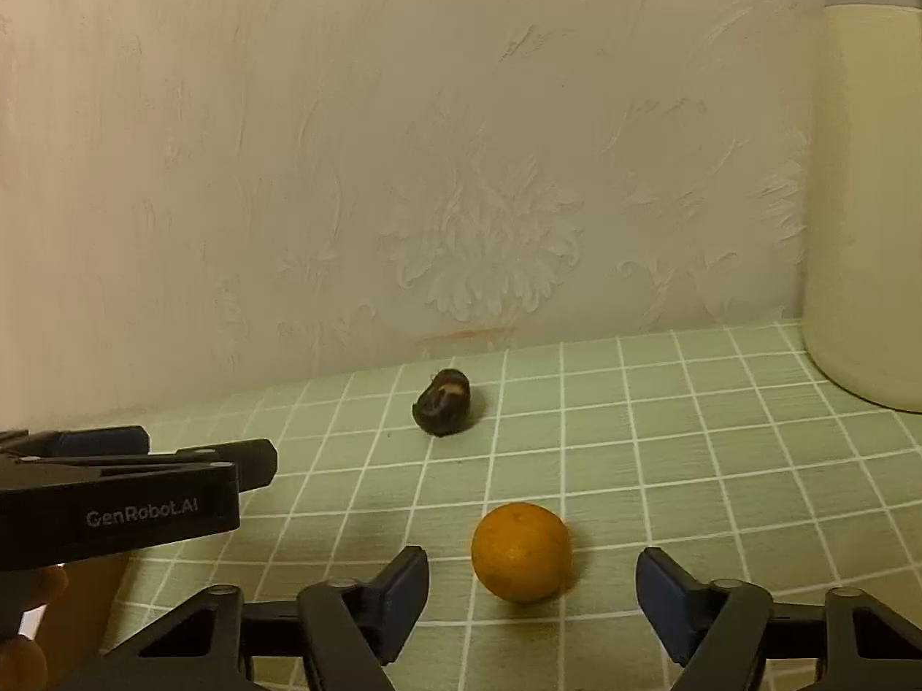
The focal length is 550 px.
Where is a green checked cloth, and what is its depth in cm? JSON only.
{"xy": [788, 506], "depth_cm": 22.9}
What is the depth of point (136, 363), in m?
0.415
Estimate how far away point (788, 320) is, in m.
0.355
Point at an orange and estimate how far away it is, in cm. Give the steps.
Location: (520, 551)
Edge pixels: (470, 559), (574, 548)
Apparent size = √((574 - 470)² + (559 - 548)²) = 105 px
True size ≈ 4.1 cm
Distance from the camera = focal length × true size / apparent size = 550 × 4.1 / 105 = 21.5 cm
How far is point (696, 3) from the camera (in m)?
0.248
